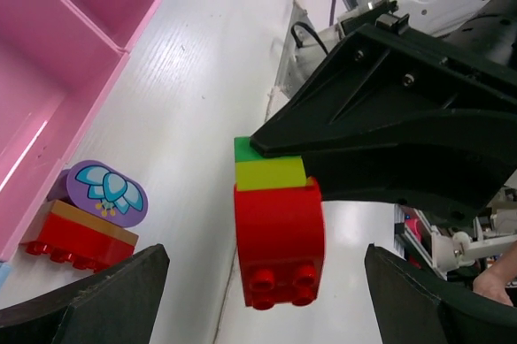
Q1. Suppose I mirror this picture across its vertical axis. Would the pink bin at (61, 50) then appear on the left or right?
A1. right

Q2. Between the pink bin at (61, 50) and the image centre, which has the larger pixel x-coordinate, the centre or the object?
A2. the centre

